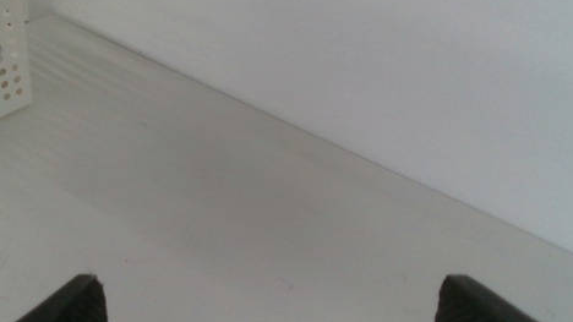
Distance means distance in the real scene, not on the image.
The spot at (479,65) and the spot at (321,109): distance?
Approx. 186 millimeters
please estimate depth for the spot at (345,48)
Approx. 602 millimeters
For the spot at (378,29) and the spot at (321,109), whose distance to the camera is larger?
The spot at (321,109)
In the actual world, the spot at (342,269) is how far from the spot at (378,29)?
Approx. 244 millimeters
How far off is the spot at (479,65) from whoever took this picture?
Approx. 539 millimeters
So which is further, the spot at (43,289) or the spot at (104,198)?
The spot at (104,198)
